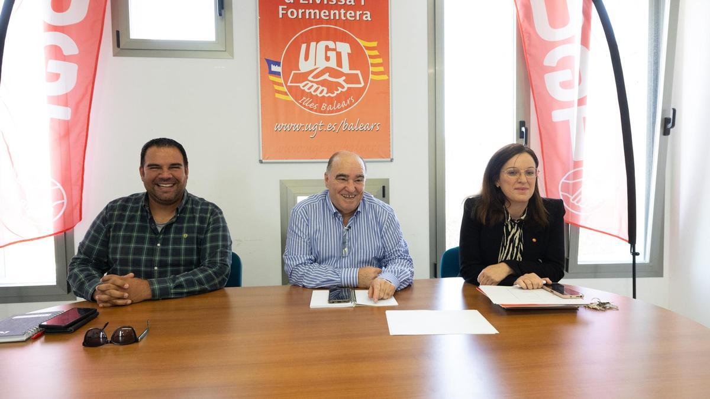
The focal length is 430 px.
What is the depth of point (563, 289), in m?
1.66
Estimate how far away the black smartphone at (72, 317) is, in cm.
141.7
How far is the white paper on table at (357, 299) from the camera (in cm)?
164.5
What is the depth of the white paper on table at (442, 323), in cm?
140.0
